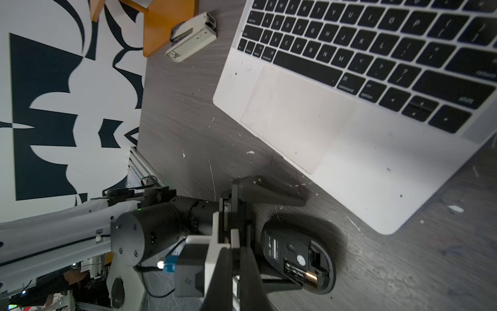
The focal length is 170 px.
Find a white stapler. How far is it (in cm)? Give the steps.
Pixel: (192, 34)
Endpoints: (181, 23), (198, 50)
Apparent size = sqrt((198 - 181)**2 + (50 - 23)**2) = 32 px
Actual size ~ 6.5 cm
Distance from the camera = focal length * actual size / apparent size = 170 * 6.5 / 32 = 34.5 cm
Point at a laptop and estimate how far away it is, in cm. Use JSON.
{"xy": [361, 84], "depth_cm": 17.8}
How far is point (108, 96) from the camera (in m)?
0.586
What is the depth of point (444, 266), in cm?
14.1
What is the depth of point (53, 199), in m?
0.572
